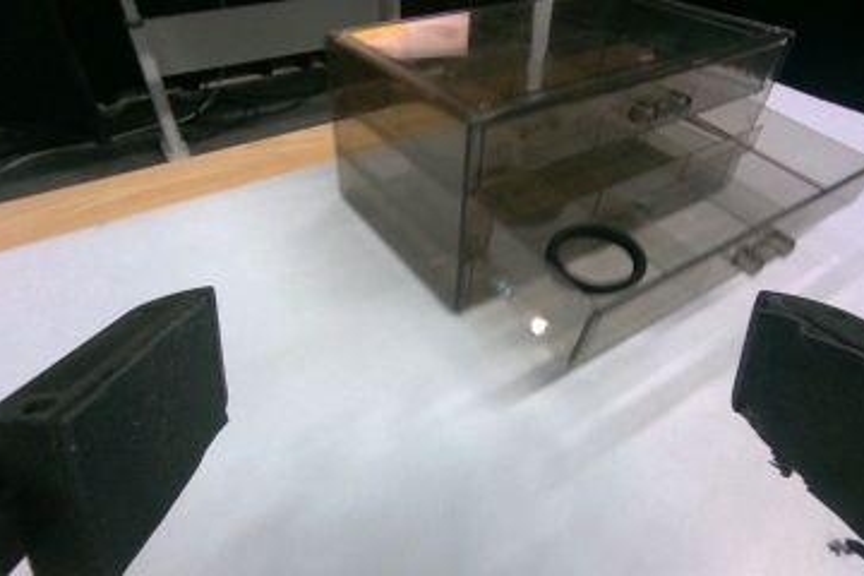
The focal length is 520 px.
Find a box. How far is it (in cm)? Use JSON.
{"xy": [546, 109], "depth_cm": 22.1}
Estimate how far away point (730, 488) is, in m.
0.203
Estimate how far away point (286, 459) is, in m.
0.209
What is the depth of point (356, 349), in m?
0.251
